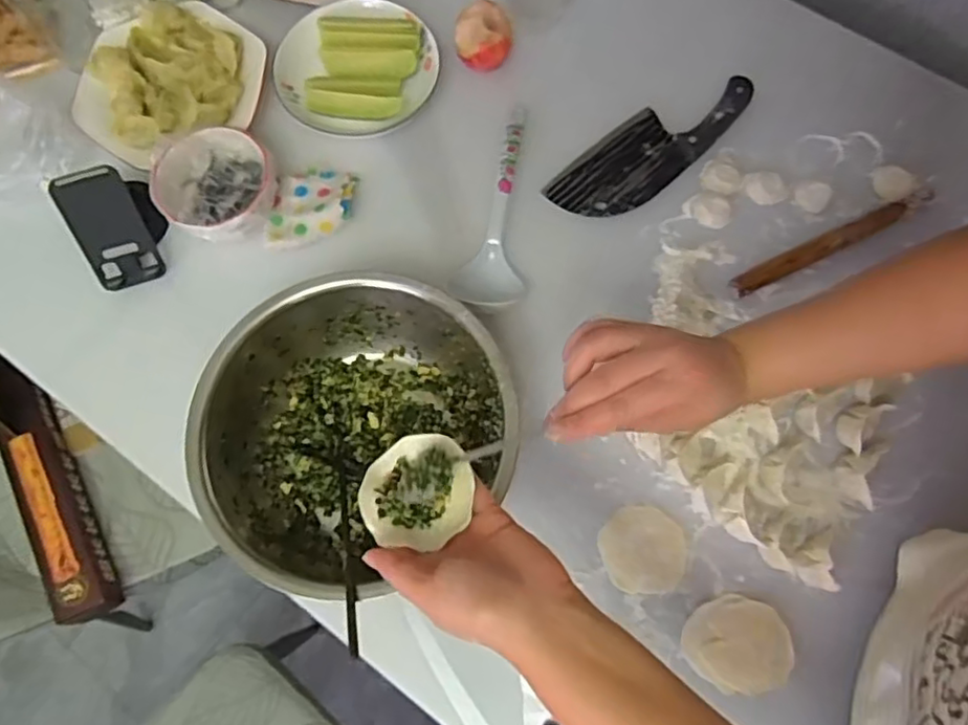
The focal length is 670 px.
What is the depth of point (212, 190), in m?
0.66
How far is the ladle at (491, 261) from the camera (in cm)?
68.2
